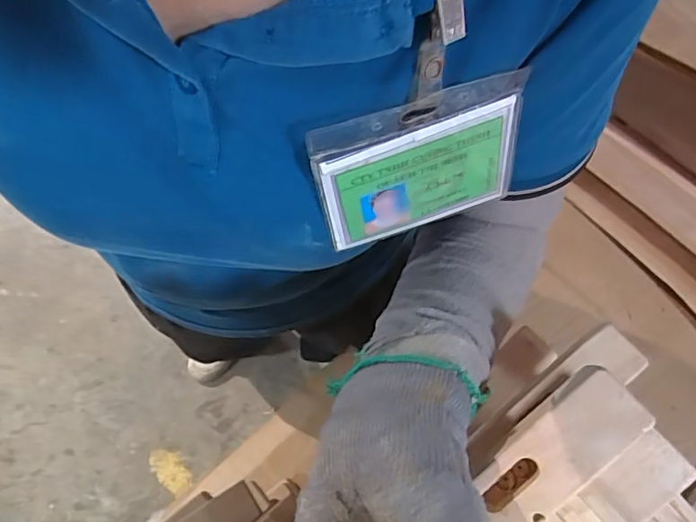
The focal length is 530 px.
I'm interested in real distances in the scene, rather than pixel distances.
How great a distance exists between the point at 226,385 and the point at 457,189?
3.736ft

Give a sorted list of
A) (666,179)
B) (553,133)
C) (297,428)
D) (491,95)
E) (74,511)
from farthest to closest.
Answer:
(74,511)
(297,428)
(666,179)
(553,133)
(491,95)

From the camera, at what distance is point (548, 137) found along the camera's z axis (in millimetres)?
269

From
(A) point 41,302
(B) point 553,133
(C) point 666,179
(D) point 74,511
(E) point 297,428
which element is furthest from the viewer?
(A) point 41,302

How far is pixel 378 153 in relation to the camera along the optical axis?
0.240 m

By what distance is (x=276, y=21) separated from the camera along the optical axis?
0.204 metres

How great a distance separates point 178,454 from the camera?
1.260m

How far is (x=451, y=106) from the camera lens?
0.763 ft

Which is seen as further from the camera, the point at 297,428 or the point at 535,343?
the point at 297,428

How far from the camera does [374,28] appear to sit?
195 millimetres

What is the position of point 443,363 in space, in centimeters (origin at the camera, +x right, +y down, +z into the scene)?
(4.2, 4.5, 23.5)

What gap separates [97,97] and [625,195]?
0.529 metres

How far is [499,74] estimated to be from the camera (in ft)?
0.748

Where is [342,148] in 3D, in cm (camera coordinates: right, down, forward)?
(-0.3, -4.9, 23.1)

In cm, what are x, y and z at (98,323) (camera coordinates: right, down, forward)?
(-62.7, 15.6, 134.1)

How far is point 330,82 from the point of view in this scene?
0.231 meters

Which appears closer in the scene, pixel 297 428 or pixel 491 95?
pixel 491 95

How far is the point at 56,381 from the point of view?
4.322 feet

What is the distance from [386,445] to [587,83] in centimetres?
18.6

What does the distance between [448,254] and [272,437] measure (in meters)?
0.375

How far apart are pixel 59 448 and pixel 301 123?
1353 mm

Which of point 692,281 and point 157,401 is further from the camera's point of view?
point 157,401

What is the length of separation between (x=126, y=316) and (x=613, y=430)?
48.06 inches
